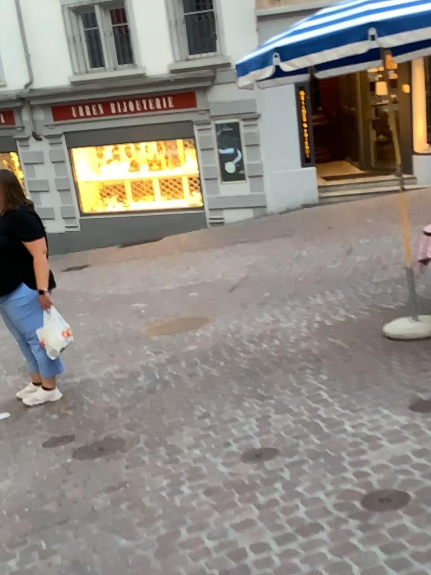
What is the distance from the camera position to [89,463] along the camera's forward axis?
4468 mm

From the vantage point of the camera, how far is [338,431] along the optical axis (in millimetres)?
4241

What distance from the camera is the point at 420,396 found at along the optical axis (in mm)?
4509

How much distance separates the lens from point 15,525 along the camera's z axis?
12.4ft

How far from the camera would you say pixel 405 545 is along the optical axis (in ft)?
9.64

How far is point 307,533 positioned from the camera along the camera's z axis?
3176mm

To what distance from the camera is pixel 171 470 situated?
412 centimetres
